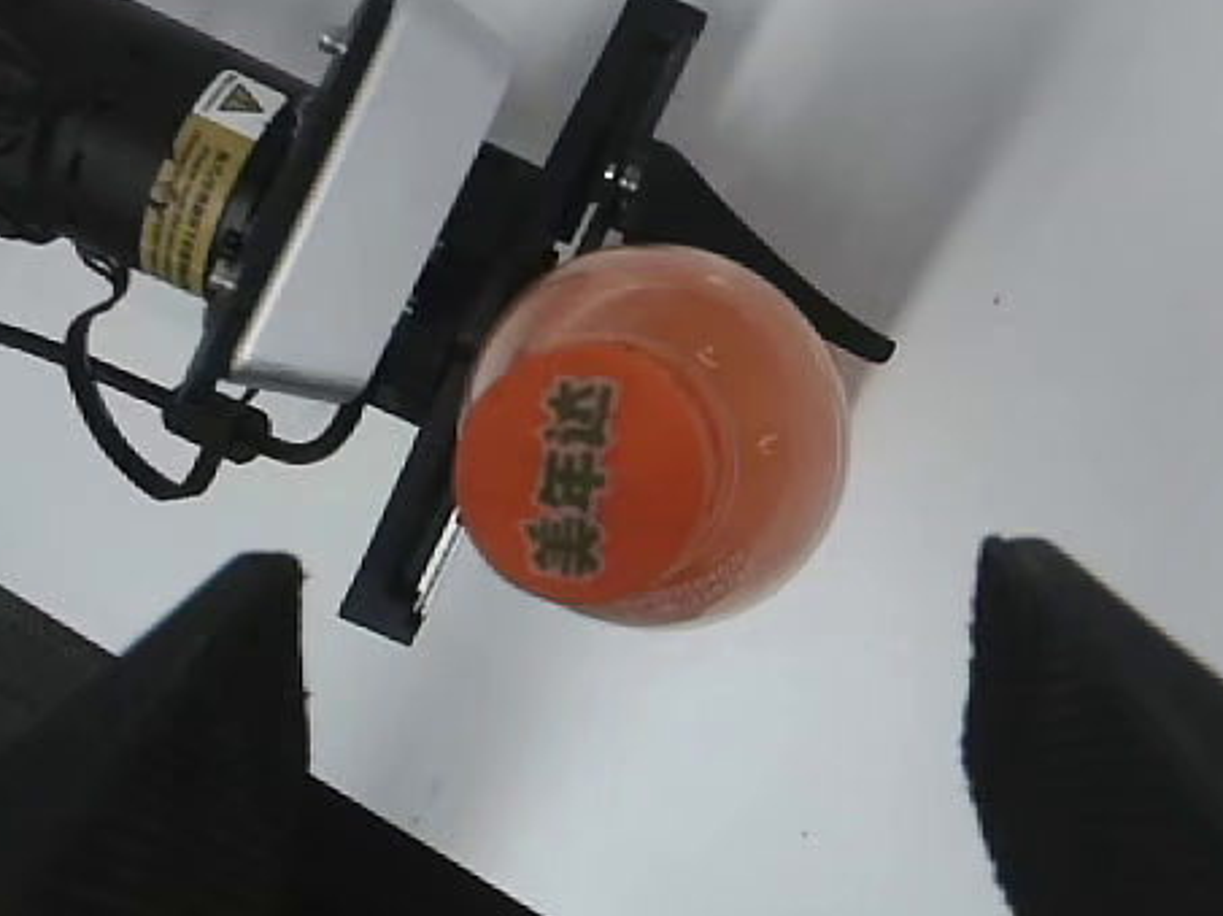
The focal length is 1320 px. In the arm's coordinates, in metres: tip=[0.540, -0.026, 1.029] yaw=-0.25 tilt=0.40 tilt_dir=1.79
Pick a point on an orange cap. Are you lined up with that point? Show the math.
Orange cap: pixel (589, 471)
Spot straight below the gripper: (684, 579)
Gap right in the picture ≈ -0.010 m
Gap up in the picture ≈ 0.013 m
Picture right, in the arm's axes = (cos(yaw), sin(yaw)) = (cos(-0.25), sin(-0.25)) = (0.969, -0.247)
Picture up, in the arm's axes = (-sin(yaw), cos(yaw)) = (0.247, 0.969)
Move = gap right * picture right + gap up * picture up = -0.010 * (0.969, -0.247) + 0.013 * (0.247, 0.969) = (-0.006, 0.015) m
New position = tip + move = (0.540, -0.026) + (-0.006, 0.015) = (0.534, -0.011) m
Distance to move = sqrt((-0.006)^2 + 0.015^2) = 0.016 m
Lined up (within 0.02 m)? 0.016 < 0.02, so yes
